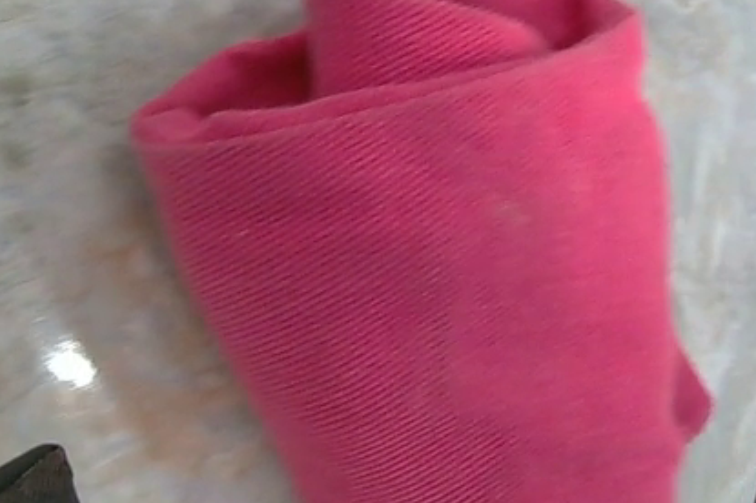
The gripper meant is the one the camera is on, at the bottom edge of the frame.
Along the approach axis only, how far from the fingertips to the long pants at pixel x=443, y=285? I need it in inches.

1.7 inches.

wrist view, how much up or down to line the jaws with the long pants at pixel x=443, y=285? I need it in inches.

0.2 inches up.

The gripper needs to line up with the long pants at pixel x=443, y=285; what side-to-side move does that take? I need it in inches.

0.2 inches right.

